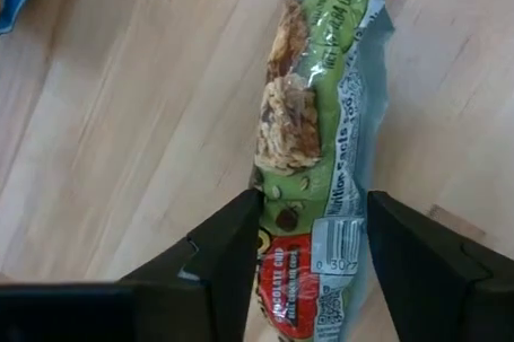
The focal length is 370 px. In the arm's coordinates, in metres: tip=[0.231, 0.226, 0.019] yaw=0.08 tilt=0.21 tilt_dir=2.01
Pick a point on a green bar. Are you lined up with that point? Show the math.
Green bar: pixel (318, 129)
Where the gripper would land: (313, 205)
Offset right in the picture ≈ 0.001 m
Offset up in the picture ≈ 0.025 m
Picture right, in the arm's axes = (cos(yaw), sin(yaw)) = (cos(0.08), sin(0.08)) = (0.997, 0.080)
Picture up, in the arm's axes = (-sin(yaw), cos(yaw)) = (-0.080, 0.997)
Move = offset right · picture right + offset up · picture up = 0.001 · (0.997, 0.080) + 0.025 · (-0.080, 0.997) = (-0.001, 0.025) m
New position = tip + move = (0.231, 0.226) + (-0.001, 0.025) = (0.230, 0.251) m
Distance to move = √((-0.001)² + 0.025²) = 0.025 m
Lined up (within 0.02 m)? 0.025 ≥ 0.02, so no
